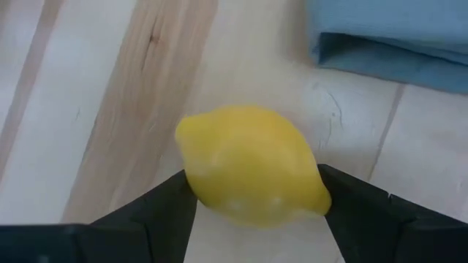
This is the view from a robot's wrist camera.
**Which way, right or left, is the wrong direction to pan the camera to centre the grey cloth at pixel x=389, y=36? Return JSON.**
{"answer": "left"}

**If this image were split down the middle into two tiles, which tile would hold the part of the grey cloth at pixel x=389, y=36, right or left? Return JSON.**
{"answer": "right"}

